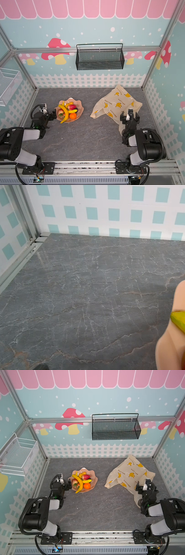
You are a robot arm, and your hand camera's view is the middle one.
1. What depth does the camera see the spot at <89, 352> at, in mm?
197
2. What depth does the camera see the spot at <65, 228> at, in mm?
478
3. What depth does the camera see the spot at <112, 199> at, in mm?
396
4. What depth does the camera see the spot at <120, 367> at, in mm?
177
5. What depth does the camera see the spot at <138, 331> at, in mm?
205
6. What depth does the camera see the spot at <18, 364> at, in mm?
203
